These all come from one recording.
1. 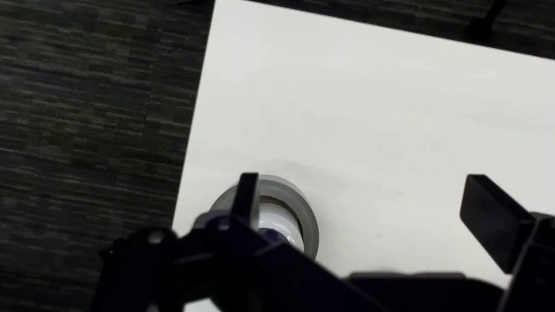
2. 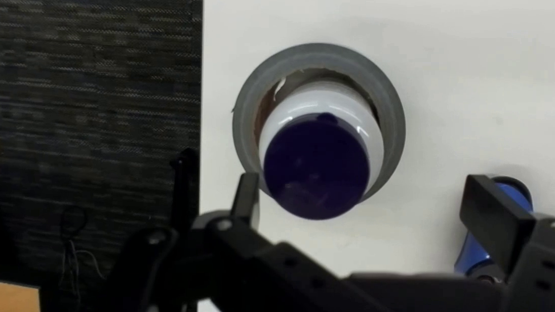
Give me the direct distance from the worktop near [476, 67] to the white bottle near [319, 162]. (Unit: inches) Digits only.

6.3

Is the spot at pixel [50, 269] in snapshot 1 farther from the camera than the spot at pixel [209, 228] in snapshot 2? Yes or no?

yes

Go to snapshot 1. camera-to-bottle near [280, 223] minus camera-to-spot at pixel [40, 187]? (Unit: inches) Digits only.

-34.4

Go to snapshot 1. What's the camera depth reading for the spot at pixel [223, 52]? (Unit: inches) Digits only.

14.8

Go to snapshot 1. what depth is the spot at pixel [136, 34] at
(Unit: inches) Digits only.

45.4

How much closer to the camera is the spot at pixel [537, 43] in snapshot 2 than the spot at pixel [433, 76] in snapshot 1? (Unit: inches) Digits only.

5.8

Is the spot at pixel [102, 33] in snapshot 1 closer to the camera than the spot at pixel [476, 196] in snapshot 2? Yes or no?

no

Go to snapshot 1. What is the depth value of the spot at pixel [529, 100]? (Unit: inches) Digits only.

14.7

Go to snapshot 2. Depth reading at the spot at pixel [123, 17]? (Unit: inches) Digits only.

42.2

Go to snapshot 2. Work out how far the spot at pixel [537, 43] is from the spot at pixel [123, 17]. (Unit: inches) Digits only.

42.8

